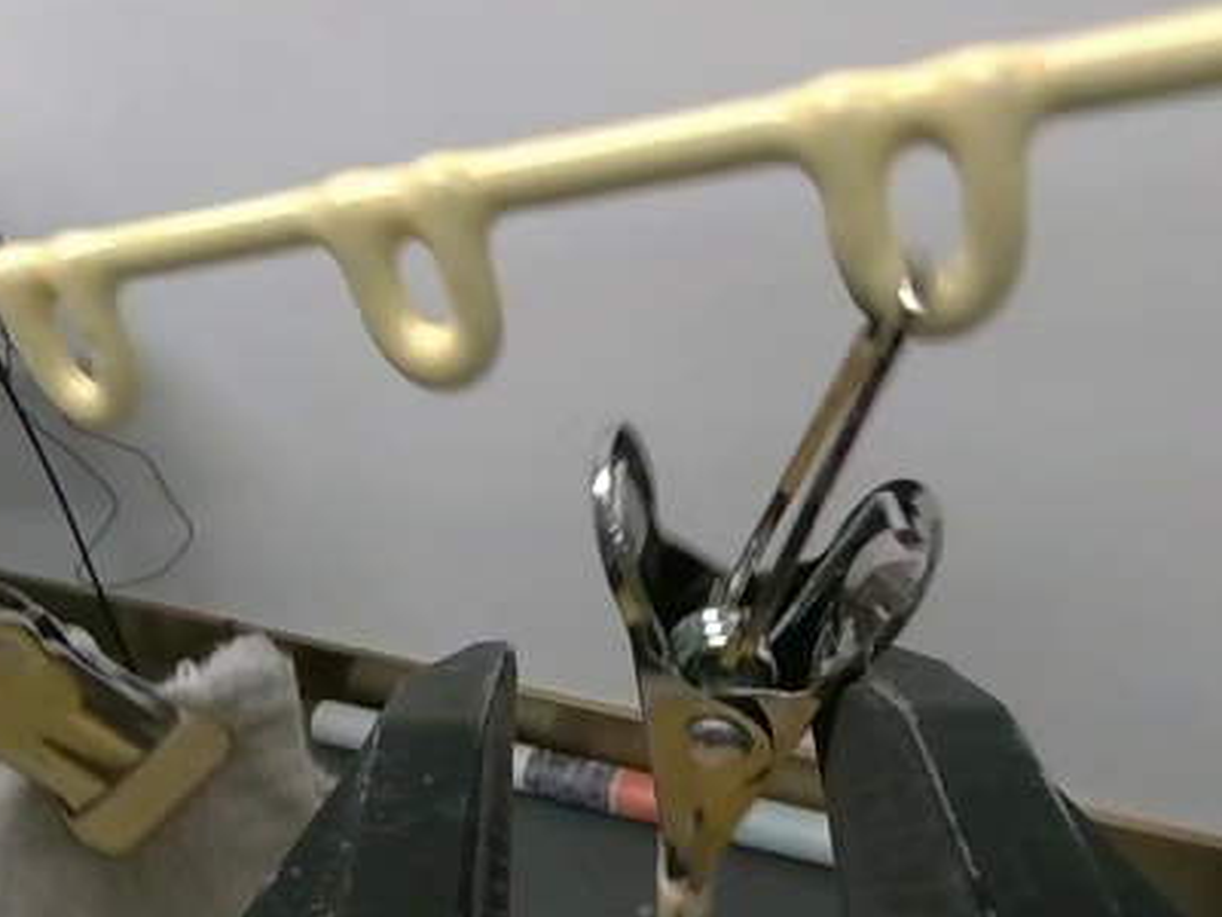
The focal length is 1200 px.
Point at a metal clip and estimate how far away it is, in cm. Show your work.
Position in the image: (734, 652)
Edge pixels: (638, 663), (907, 623)
Size in the image = sqrt((907 - 638)**2 + (663 - 623)**2) = 272 px
True size ~ 2.4 cm
Depth = focal length * true size / size in the image = 1200 * 2.4 / 272 = 10.6 cm
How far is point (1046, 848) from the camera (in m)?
0.070
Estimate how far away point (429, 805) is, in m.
0.075
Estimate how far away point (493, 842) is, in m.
0.076
